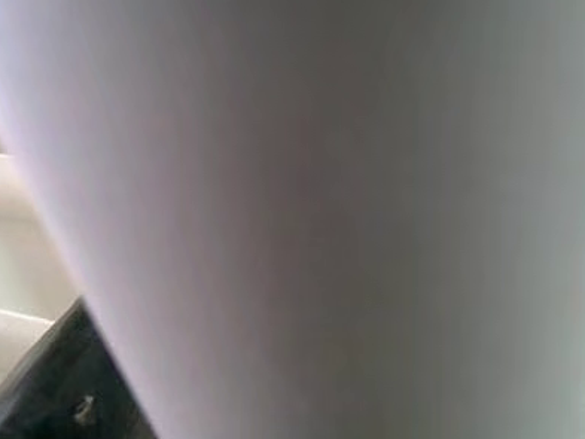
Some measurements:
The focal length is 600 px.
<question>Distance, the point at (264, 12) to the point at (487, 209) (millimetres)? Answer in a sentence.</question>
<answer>It comes to 24 mm.</answer>
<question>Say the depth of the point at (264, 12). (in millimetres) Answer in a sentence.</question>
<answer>It's roughly 37 mm from the lens.</answer>
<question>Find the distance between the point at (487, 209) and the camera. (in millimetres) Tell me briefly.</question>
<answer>Depth: 48 mm.</answer>
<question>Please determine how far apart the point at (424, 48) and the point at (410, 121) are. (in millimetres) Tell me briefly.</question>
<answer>5 mm or so.</answer>
